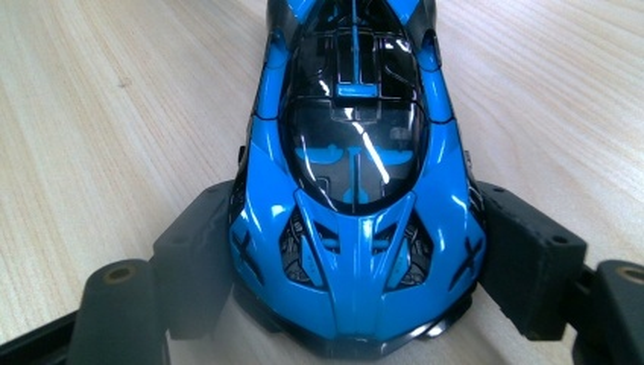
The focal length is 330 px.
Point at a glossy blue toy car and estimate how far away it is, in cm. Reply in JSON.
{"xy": [356, 233], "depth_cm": 7.4}
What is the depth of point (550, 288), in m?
0.061
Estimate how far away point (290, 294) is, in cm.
7.8
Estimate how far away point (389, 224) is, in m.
0.076
